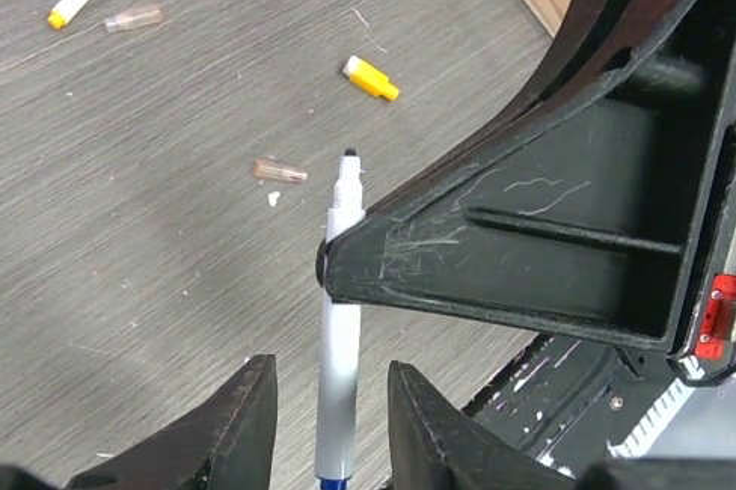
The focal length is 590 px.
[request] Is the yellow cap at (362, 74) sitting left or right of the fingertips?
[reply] Right, as far as I can tell.
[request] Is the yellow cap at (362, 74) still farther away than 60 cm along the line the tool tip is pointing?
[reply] No.
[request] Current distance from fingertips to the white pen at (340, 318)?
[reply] roughly 1.6 cm
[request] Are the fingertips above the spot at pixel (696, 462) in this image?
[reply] Yes.
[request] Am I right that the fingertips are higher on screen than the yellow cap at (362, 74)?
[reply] No.
